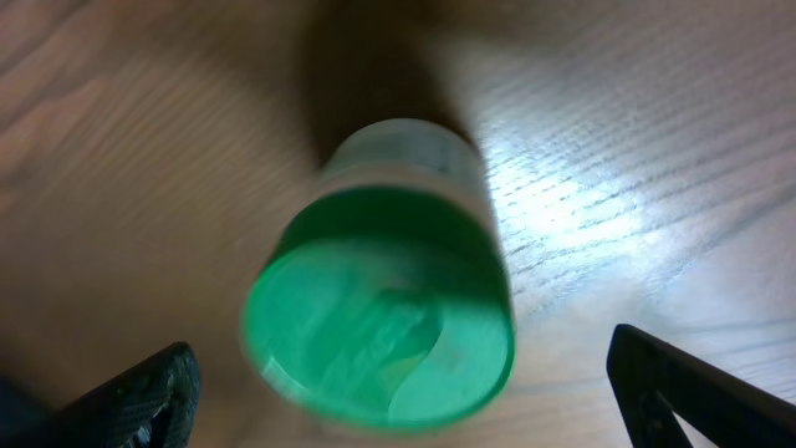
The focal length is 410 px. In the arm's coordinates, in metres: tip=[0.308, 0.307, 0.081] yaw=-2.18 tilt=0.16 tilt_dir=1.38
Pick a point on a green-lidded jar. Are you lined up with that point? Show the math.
Green-lidded jar: at (377, 322)
Where the gripper would land: (394, 367)
Error right in the image ≈ -0.004 m
Error up in the image ≈ 0.013 m
Image right, in the arm's axes = (cos(yaw), sin(yaw)) = (cos(-2.18), sin(-2.18)) = (-0.572, -0.820)
Image up, in the arm's axes = (-sin(yaw), cos(yaw)) = (0.820, -0.572)
Move = error right · image right + error up · image up = -0.004 · (-0.572, -0.820) + 0.013 · (0.820, -0.572) = (0.013, -0.004) m
Goal = tip + move = (0.308, 0.307) + (0.013, -0.004) = (0.321, 0.303) m
Distance to move = √(0.013² + (-0.004)²) = 0.014 m
Lined up (within 0.02 m)? 0.014 < 0.02, so yes
